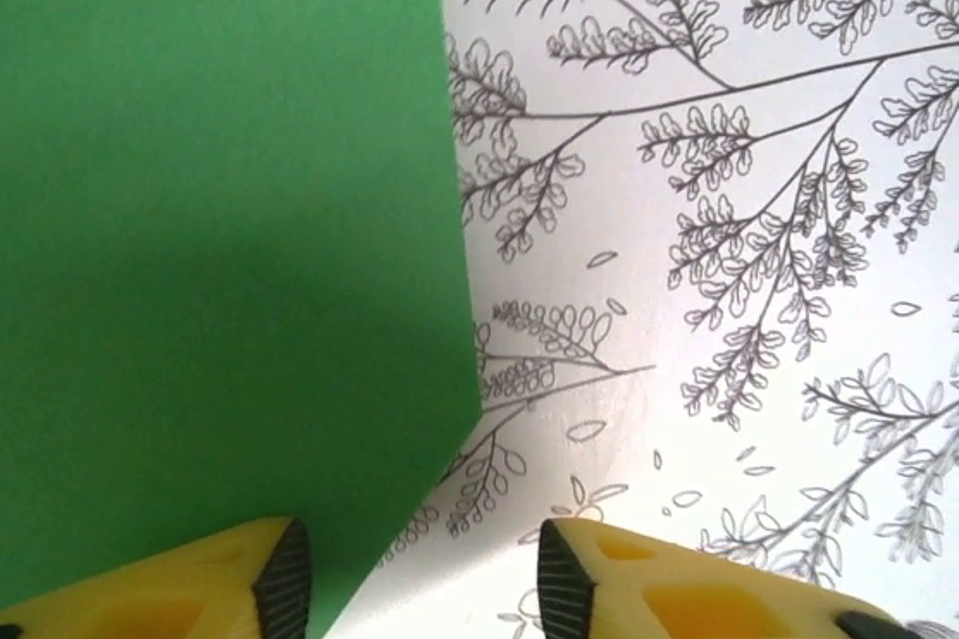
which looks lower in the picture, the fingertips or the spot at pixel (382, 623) The spot at pixel (382, 623).
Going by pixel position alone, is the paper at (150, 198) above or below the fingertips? Above.
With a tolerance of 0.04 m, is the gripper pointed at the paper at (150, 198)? No.
